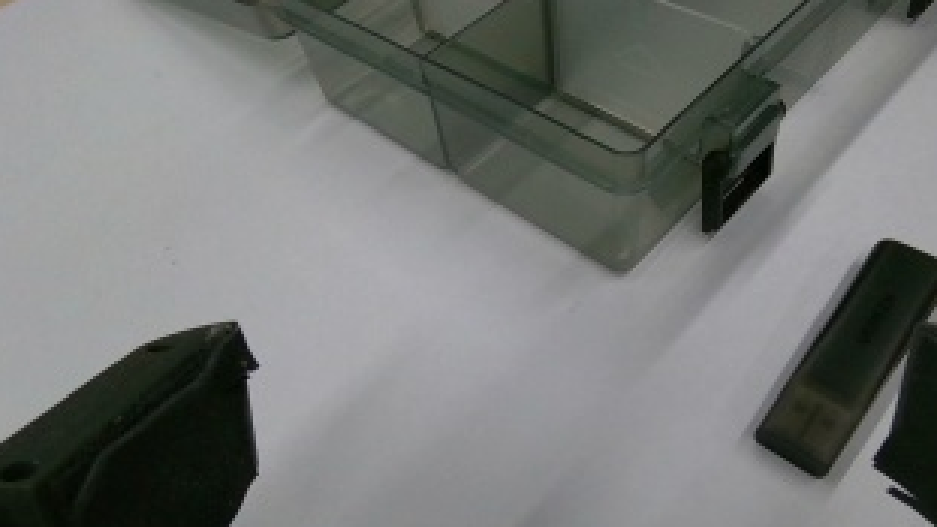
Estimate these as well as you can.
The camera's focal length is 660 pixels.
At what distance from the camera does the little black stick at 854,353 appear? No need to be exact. 14 centimeters
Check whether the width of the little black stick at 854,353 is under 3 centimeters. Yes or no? Yes
